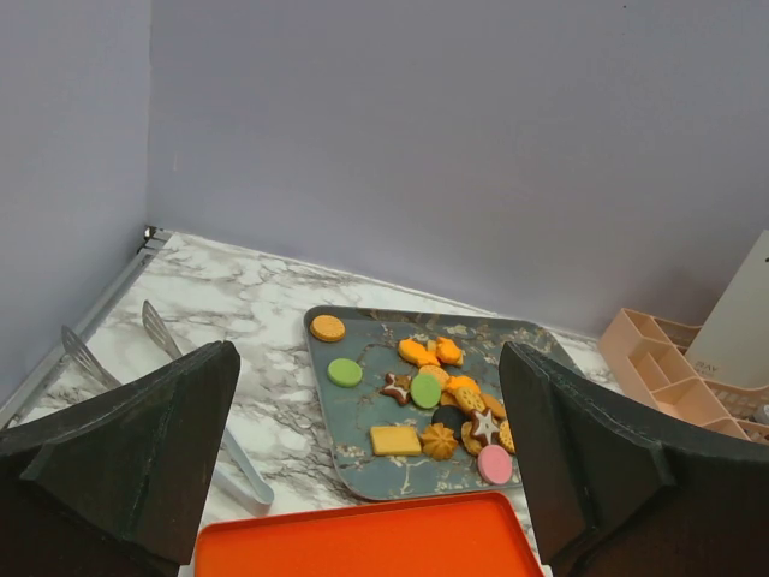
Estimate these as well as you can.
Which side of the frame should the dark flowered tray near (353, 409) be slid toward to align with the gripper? Right.
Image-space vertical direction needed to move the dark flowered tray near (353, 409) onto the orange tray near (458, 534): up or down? Down.
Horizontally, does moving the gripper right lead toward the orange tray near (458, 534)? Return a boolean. True
